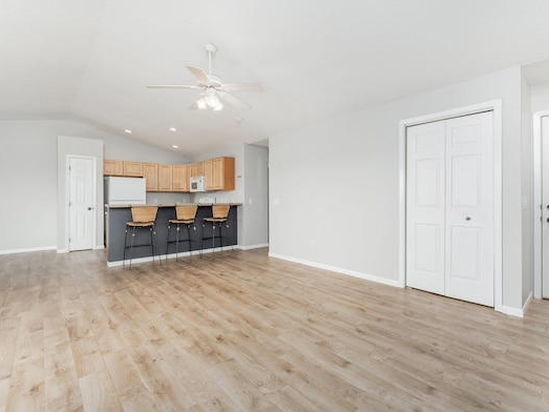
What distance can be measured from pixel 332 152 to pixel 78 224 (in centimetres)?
637

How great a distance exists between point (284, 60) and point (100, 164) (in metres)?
6.10

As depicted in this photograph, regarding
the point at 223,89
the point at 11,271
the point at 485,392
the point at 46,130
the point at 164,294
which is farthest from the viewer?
the point at 46,130

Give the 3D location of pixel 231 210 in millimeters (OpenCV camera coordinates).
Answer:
(-1027, 107, 6584)

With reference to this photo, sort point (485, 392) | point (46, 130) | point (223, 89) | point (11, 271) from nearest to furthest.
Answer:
point (485, 392), point (223, 89), point (11, 271), point (46, 130)

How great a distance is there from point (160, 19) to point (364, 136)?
2942 millimetres

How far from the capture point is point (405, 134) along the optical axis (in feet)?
11.4

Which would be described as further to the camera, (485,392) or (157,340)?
(157,340)

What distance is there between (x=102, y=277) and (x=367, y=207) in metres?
4.23

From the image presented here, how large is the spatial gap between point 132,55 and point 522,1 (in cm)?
422

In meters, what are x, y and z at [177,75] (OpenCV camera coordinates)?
(-1.40, -1.92, 3.94)

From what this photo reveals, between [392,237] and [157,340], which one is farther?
[392,237]

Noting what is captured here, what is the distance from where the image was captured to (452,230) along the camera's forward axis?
3.08m

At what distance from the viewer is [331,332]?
2388mm

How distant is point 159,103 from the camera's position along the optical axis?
16.9 ft

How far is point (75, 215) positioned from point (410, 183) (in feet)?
24.5

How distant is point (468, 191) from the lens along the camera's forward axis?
293 cm

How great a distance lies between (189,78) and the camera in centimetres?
399

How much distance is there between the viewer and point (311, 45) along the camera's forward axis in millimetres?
2767

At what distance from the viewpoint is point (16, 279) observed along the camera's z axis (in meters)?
4.40

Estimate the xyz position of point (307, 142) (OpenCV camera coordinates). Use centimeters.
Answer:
(62, -118, 484)

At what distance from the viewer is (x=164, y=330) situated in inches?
101
